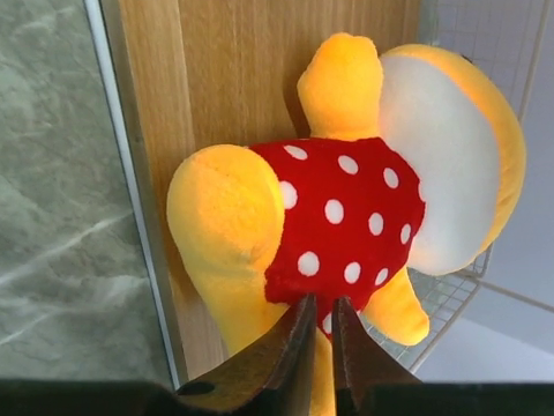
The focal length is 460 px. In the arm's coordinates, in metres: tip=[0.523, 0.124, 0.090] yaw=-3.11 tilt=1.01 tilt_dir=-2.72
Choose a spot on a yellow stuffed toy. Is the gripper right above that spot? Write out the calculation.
Yellow stuffed toy: pixel (405, 176)
Going straight down, the gripper lands at: (316, 302)
Gap right in the image ≈ 0.064 m
Gap up in the image ≈ 0.022 m
Image right, in the arm's axes = (cos(yaw), sin(yaw)) = (cos(-3.11), sin(-3.11)) = (-1.000, -0.032)
Image up, in the arm's axes = (-sin(yaw), cos(yaw)) = (0.032, -1.000)
Move = gap right * image right + gap up * image up = 0.064 * (-1.000, -0.032) + 0.022 * (0.032, -1.000) = (-0.063, -0.024) m
Goal = tip + move = (0.523, 0.124) + (-0.063, -0.024) = (0.460, 0.100) m
Length of the move = sqrt((-0.063)^2 + (-0.024)^2) = 0.067 m
Lined up (within 0.02 m)? 0.067 >= 0.02, so no
